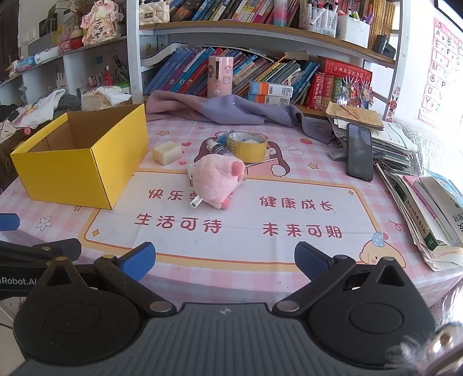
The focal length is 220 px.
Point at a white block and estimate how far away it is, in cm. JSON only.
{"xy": [167, 151], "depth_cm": 44.1}
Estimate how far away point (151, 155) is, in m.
0.479
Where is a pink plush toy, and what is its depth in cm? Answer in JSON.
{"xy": [217, 175], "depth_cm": 31.9}
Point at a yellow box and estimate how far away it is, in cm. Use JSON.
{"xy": [81, 159], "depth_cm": 27.0}
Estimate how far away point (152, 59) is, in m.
0.642
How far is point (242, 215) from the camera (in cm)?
34.7
